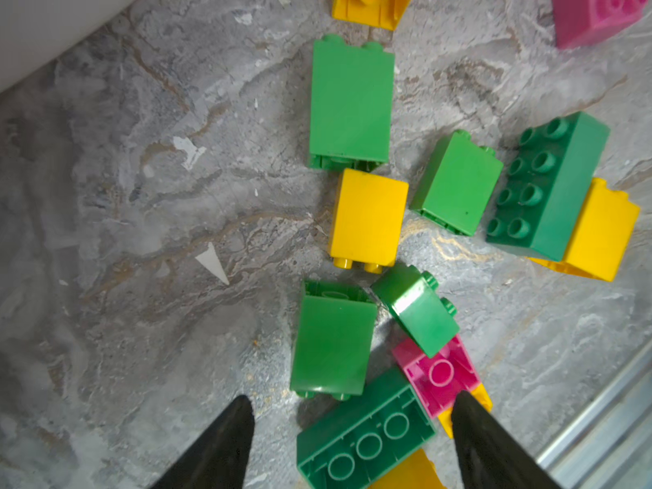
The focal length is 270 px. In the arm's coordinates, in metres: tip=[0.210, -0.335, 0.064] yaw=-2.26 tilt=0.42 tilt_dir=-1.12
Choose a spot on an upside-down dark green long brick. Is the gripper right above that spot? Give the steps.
Upside-down dark green long brick: at (366, 440)
Going straight down, the gripper lands at: (338, 375)
Offset right in the picture ≈ 0.015 m
Offset up in the picture ≈ -0.041 m
Picture right, in the arm's axes = (cos(yaw), sin(yaw)) = (cos(-2.26), sin(-2.26)) = (-0.636, -0.772)
Picture up, in the arm's axes = (-sin(yaw), cos(yaw)) = (0.772, -0.636)
Move = offset right × picture right + offset up × picture up = 0.015 × (-0.636, -0.772) + (-0.041) × (0.772, -0.636) = (-0.041, 0.014) m
Goal = tip + move = (0.210, -0.335) + (-0.041, 0.014) = (0.169, -0.321) m
Length of the move = √((-0.041)² + 0.014²) = 0.043 m
Lined up (within 0.02 m)? 0.043 ≥ 0.02, so no
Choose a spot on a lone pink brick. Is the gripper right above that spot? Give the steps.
Lone pink brick: at (595, 18)
Going straight down, the gripper lands at: (338, 375)
Offset right in the picture ≈ 0.131 m
Offset up in the picture ≈ 0.154 m
Picture right, in the arm's axes = (cos(yaw), sin(yaw)) = (cos(-2.26), sin(-2.26)) = (-0.636, -0.772)
Picture up, in the arm's axes = (-sin(yaw), cos(yaw)) = (0.772, -0.636)
Move = offset right × picture right + offset up × picture up = 0.131 × (-0.636, -0.772) + 0.154 × (0.772, -0.636) = (0.036, -0.199) m
Goal = tip + move = (0.210, -0.335) + (0.036, -0.199) = (0.246, -0.534) m
Length of the move = √(0.036² + (-0.199)²) = 0.202 m
Lined up (within 0.02 m)? 0.202 ≥ 0.02, so no
